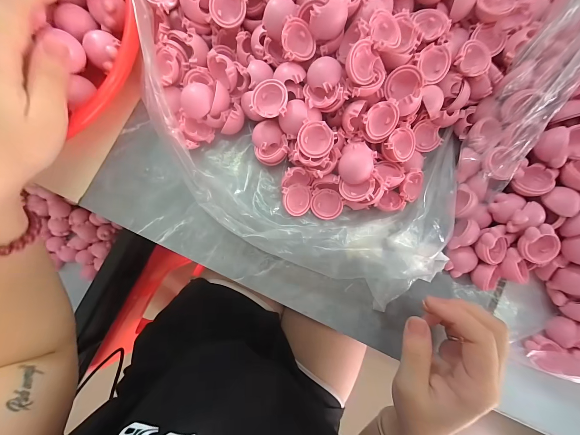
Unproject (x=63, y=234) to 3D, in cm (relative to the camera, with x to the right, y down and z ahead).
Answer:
(-43.0, 3.3, 46.3)

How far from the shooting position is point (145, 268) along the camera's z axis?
0.498 meters

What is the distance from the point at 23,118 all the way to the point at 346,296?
11.11 inches

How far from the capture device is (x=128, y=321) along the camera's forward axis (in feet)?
1.692

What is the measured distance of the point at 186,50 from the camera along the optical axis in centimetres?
21.1

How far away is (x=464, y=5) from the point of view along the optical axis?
208 millimetres

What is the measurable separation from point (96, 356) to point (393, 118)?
0.637 metres

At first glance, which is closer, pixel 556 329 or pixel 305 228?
pixel 305 228

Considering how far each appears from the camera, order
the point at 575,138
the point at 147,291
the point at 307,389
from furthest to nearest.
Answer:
1. the point at 147,291
2. the point at 307,389
3. the point at 575,138

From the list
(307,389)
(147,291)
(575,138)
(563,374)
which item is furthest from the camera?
(147,291)

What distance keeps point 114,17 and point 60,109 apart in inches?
3.83

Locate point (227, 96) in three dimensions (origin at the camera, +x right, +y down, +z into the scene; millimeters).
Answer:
(-55, -106, 214)

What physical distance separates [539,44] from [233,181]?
28.3 centimetres

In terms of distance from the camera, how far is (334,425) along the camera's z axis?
0.380 meters

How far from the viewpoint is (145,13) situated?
198mm

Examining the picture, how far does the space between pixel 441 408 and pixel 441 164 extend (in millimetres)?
204

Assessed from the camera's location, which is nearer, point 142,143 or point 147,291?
point 142,143

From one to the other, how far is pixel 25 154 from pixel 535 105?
38.5 cm

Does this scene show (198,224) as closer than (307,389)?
Yes

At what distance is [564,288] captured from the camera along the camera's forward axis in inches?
9.14

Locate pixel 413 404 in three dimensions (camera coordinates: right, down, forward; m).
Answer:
(0.094, 0.141, 0.185)

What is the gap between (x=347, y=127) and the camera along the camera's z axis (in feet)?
0.680

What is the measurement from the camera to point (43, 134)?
0.557ft
